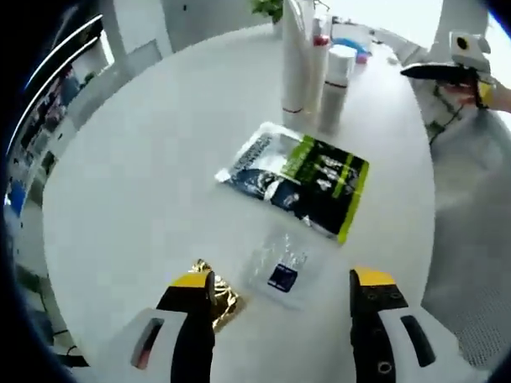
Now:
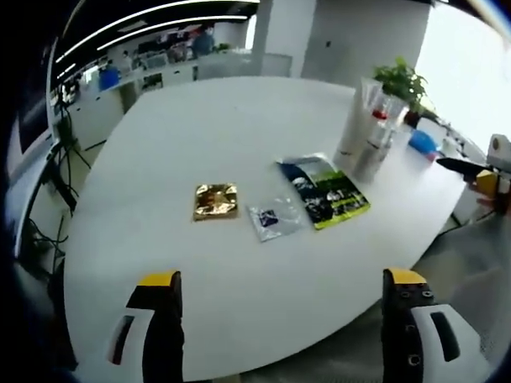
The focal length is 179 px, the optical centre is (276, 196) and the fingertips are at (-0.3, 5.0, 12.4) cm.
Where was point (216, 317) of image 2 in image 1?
out of view
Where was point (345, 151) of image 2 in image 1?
[297, 107]
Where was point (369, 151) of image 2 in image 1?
[334, 94]
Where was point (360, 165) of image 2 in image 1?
[327, 114]
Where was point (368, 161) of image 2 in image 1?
[338, 106]
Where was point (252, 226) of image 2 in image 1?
[273, 303]
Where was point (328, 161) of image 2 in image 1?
[281, 131]
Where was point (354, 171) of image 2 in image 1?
[320, 126]
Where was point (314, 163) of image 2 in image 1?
[268, 146]
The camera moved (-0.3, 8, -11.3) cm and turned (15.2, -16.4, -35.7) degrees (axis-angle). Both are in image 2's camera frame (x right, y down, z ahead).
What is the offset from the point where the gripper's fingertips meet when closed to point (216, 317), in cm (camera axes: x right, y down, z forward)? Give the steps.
Match in image 1: out of view, so can't triangulate
Depth ≈ 14.6 cm
Right of the camera ≈ -6.2 cm
Down from the camera ≈ 12.5 cm
From the fingertips = (right, down, depth) - fingertips = (-6.2, 12.5, 14.6) - (-0.3, 5.0, 12.4) = (-5.9, 7.5, 2.2) cm
If I closed now, would that point be between the fingertips? no
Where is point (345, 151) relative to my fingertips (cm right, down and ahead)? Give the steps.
Match in image 1: (297, 107)
Lens distortion: small
Corrected for the turn = (297, 107) rotated by (-15.2, 16.4, 35.7) degrees = (382, 196)
Disparity in y = 196 - 151 = 45 px
Pixels from centre = 196 - 196 = 0 px
Depth = (focal length * move down - pixels from centre * move ahead) / disparity = (179 * 8 - 0 * (-11.3)) / 45 = (1432 - 0) / 45 = 1432 / 45 = 31.8 cm
Right of the camera ≈ 13.2 cm
Down from the camera ≈ -8.6 cm
From the fingertips = (right, down, depth) - fingertips = (13.2, -8.6, 31.8) - (-0.3, 5.0, 12.4) = (13.5, -13.6, 19.4) cm
If I closed now, would that point be between the fingertips? no
